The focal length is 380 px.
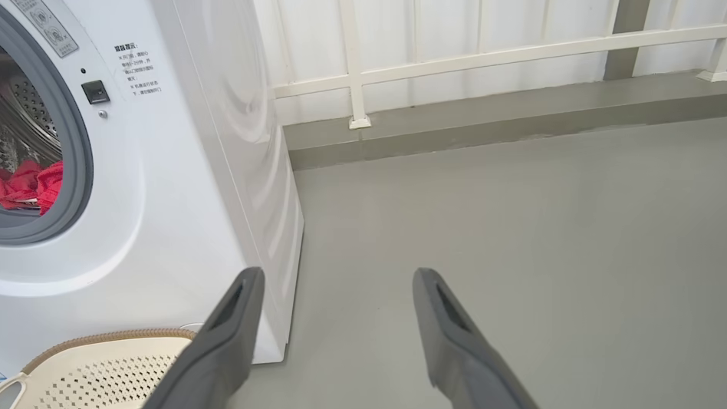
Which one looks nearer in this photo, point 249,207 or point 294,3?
point 249,207

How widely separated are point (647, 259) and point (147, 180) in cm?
79.4

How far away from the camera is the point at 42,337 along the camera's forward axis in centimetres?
52.1

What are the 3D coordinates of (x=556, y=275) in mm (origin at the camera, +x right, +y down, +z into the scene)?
(334, 125, 685)

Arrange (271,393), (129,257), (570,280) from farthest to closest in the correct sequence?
(570,280)
(271,393)
(129,257)

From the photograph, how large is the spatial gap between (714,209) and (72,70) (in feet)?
3.489

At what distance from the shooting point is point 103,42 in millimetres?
318

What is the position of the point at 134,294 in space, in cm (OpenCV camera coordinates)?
(-31.1, 12.3, 47.9)

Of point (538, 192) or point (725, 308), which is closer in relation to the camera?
point (725, 308)

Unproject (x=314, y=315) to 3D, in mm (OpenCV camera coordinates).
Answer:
(-90, 202, 669)

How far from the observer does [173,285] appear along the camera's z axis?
0.473 meters

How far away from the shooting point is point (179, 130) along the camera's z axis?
0.364m

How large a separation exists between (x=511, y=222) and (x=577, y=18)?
0.727 meters

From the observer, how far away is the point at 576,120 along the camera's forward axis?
3.627 ft

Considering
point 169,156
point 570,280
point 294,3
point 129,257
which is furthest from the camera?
point 294,3

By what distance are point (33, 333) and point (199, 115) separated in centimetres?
46.5

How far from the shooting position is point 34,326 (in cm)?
50.7

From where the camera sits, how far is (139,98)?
34.5cm

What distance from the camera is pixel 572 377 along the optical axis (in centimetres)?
52.8

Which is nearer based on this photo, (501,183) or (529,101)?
(501,183)

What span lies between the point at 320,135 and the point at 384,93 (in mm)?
268

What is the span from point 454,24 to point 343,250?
0.762m

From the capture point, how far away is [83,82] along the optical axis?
0.351 m
